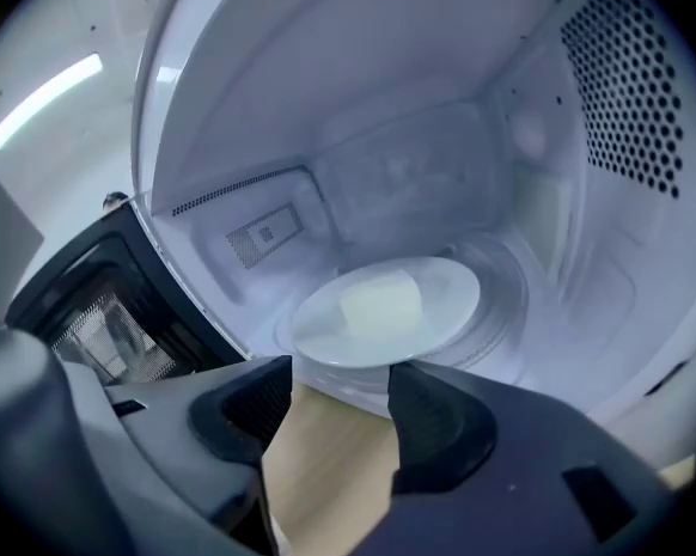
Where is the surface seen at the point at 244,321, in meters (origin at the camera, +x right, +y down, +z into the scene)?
(-0.122, 0.052, 0.194)

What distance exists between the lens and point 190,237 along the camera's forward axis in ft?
0.462

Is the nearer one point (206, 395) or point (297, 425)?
point (206, 395)

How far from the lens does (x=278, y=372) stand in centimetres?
7.4

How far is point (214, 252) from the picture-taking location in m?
0.168

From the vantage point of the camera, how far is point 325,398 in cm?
15.7

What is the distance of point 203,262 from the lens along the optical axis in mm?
155

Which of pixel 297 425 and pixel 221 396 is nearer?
pixel 221 396

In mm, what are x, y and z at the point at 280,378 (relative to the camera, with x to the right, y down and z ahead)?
(-31, 47, 75)

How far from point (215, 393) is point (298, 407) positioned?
0.144m

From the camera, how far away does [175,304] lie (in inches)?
5.43

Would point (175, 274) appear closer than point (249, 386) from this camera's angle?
No

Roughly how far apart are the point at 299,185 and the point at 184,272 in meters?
0.226

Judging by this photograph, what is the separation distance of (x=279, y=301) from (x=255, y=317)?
0.039m

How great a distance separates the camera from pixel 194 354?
0.510 ft

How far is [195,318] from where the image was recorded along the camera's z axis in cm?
15.4

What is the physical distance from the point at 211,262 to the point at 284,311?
106 millimetres

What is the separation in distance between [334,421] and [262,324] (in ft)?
0.451

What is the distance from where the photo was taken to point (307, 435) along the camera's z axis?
0.130m

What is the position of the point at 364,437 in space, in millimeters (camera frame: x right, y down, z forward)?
(14, 127, 119)

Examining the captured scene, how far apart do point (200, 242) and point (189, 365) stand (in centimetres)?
13.8
